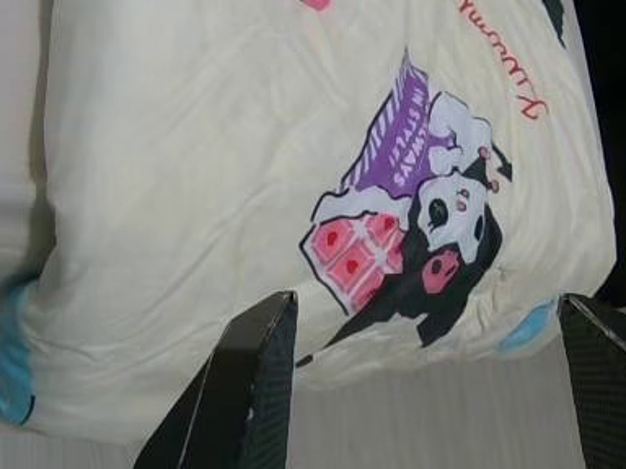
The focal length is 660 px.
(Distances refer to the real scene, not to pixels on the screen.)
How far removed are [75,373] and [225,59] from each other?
17.1cm

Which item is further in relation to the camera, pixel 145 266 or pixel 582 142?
pixel 582 142

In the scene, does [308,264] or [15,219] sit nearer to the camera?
[15,219]

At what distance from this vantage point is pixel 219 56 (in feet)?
1.107

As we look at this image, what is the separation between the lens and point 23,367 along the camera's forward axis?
0.327 m

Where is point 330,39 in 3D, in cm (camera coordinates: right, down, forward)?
(1.1, -12.1, 40.3)

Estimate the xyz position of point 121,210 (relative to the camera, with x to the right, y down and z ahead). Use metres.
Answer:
(-0.083, -0.011, 0.293)

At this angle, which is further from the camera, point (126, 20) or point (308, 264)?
point (308, 264)

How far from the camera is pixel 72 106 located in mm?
287

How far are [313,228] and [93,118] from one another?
13.4 centimetres

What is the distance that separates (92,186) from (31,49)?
0.242 ft

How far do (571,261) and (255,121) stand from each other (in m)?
0.382

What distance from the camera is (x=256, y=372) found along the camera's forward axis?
0.089 metres

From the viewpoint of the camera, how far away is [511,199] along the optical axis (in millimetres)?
524

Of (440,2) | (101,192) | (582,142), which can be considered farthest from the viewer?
(582,142)

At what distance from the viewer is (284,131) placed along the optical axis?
359mm

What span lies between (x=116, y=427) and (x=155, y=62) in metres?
0.191

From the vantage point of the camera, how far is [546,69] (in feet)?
2.110

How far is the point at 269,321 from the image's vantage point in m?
0.101

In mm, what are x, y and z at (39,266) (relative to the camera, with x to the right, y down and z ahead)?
(-129, 15, 323)

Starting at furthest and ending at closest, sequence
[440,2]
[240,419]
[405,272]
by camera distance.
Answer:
1. [440,2]
2. [405,272]
3. [240,419]

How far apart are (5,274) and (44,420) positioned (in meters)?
0.078

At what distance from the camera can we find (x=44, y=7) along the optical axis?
1.030ft
